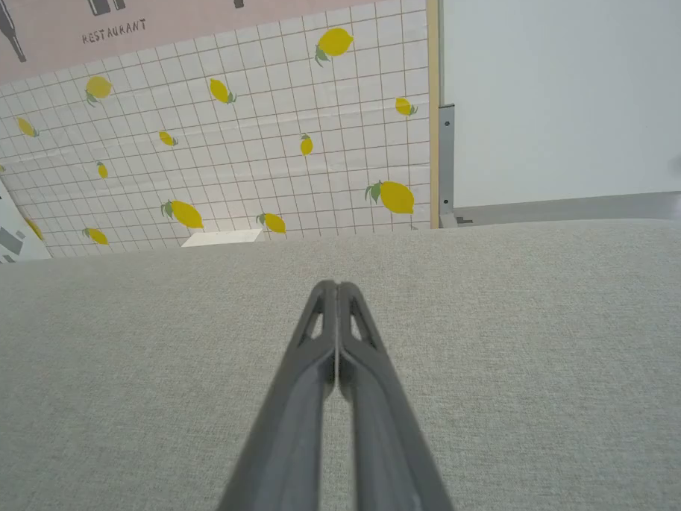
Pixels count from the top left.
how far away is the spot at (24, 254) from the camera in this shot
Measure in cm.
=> 119.1 centimetres.
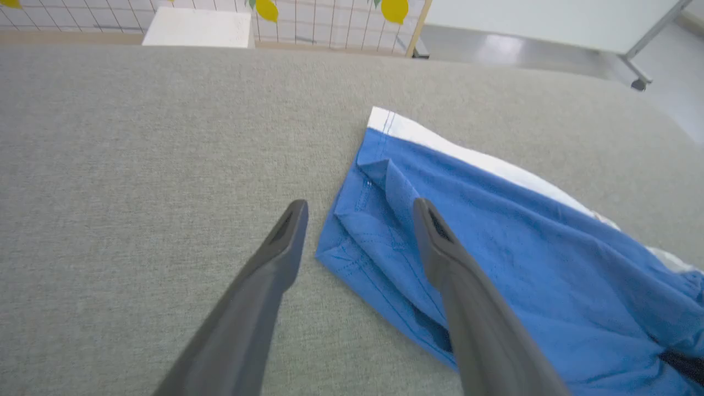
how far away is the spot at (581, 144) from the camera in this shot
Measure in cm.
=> 29.5 centimetres.
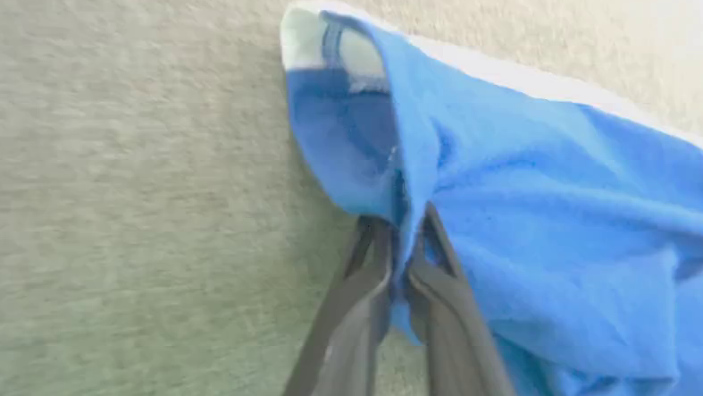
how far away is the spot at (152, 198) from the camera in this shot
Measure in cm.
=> 11.5 centimetres.
